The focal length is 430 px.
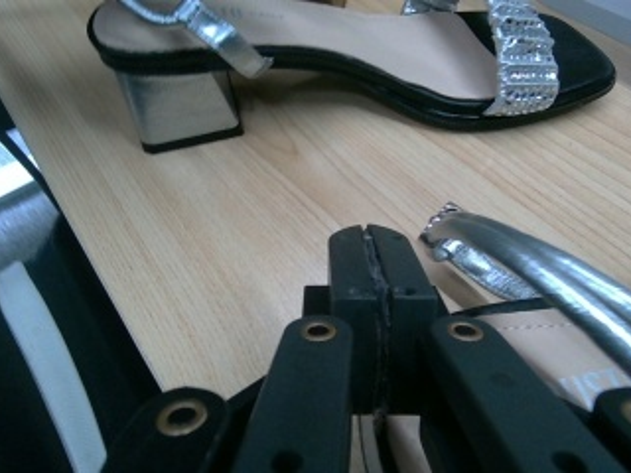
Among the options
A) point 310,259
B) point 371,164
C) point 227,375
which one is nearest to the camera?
point 227,375

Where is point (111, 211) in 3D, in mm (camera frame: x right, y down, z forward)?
(-88, -11, 187)

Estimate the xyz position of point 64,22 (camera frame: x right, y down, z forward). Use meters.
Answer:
(-0.161, -0.137, 0.277)

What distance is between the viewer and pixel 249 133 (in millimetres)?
212

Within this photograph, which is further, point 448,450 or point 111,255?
point 111,255

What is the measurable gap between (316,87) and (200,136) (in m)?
0.07

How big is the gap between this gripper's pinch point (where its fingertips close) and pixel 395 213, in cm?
7.3

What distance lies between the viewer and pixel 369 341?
7.8cm

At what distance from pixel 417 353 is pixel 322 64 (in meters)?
0.15

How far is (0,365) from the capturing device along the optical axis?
150 mm

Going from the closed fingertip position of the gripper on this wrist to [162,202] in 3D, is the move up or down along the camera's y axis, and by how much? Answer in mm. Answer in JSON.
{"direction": "up", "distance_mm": 21}

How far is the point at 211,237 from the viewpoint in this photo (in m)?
0.18

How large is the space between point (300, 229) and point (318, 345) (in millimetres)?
112

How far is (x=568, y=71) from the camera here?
7.88 inches

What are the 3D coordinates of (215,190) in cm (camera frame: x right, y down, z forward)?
(-4.4, -2.1, 19.2)

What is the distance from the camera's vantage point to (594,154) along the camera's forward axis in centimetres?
19.5

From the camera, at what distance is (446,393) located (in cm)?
6.2

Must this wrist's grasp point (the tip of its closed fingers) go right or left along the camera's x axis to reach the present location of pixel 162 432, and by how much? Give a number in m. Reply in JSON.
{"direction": "left", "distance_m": 0.031}

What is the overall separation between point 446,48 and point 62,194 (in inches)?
7.86

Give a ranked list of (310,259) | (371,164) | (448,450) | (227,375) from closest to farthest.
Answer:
(448,450) < (227,375) < (310,259) < (371,164)

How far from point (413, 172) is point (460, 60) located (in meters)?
0.07

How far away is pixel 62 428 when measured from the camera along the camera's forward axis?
13.8 cm

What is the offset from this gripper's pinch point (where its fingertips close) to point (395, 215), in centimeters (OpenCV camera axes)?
(2.1, -1.5, 6.8)

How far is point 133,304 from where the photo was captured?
0.16 meters

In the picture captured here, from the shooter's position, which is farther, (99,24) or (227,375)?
(99,24)

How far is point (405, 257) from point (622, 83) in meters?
0.21
